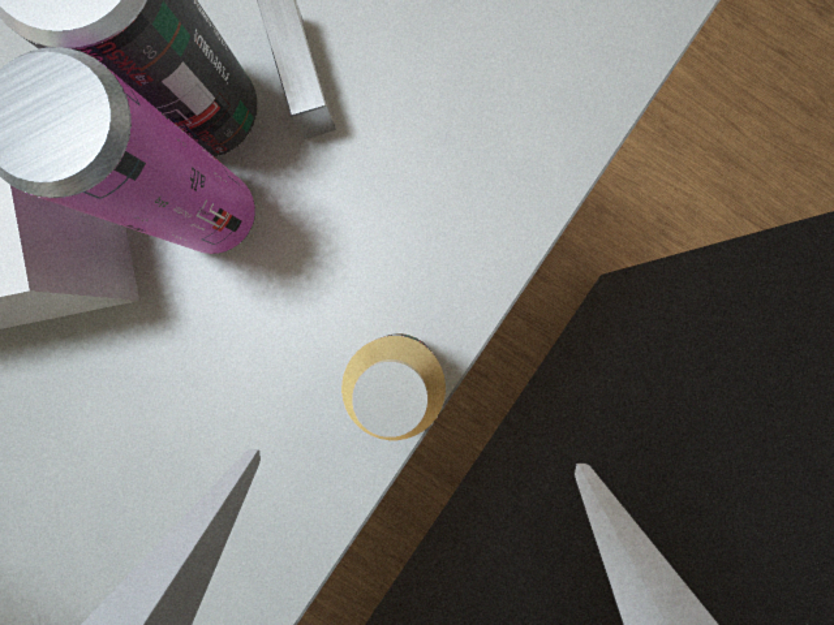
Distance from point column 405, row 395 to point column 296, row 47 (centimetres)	20.9
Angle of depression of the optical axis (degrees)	88
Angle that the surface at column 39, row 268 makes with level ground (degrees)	90
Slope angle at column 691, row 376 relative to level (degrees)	90
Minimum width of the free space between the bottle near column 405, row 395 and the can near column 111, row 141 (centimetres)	10.3
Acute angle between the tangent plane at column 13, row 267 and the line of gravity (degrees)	90
